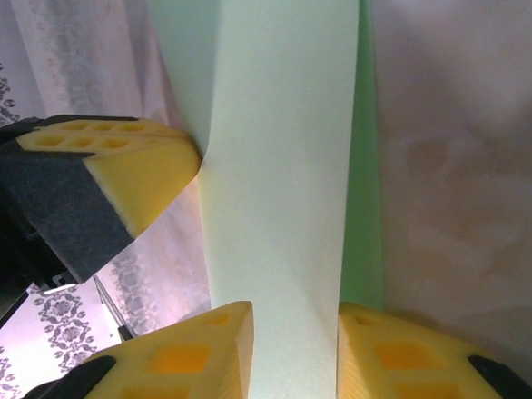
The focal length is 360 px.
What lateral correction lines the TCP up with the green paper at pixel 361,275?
right 0.018 m
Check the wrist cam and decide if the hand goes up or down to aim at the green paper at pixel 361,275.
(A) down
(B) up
(B)
